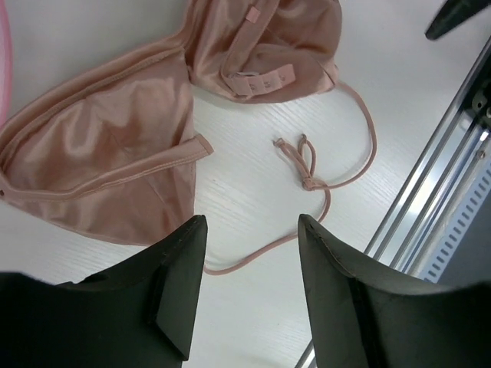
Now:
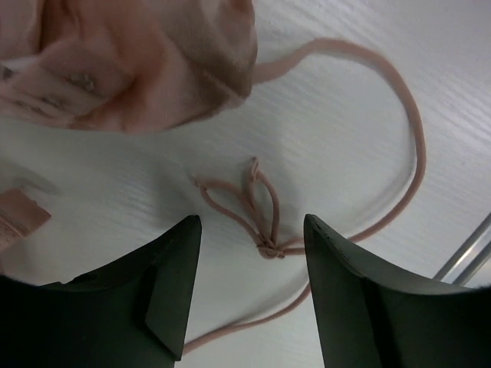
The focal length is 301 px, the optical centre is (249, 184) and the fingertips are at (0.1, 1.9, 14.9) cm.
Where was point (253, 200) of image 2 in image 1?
[303, 155]
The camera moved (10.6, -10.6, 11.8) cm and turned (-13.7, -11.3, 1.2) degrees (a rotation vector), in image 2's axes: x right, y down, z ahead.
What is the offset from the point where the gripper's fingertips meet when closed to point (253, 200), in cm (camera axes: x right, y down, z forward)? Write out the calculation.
Same point in image 1: (303, 155)
Lens distortion: small
Without the rotation = (303, 155) rotated by (13.7, 11.3, -1.2) degrees = (371, 73)
Shift in y = 73 - 200 = -127 px
Pixels from centre = 73 - 184 = -111 px
Depth = (focal length · move down - pixels from centre · move ahead) / shift = (301 · (-10.6) - (-111) · 11.8) / (-127) = (-3190.6 - (-1309.8)) / (-127) = -1880.8 / (-127) = 14.8 cm
Right of the camera = (x - centre x) · depth / focal length = (253 - 249) · 14.8 / 301 = 0.2 cm
Down from the camera = (y - centre y) · depth / focal length = (200 - 184) · 14.8 / 301 = 0.8 cm
From the fingertips = (right, down, depth) - fingertips = (0.2, 0.8, 14.8) - (0.1, 1.9, 14.9) = (0.1, -1.1, -0.1) cm
Between the fingers? maybe
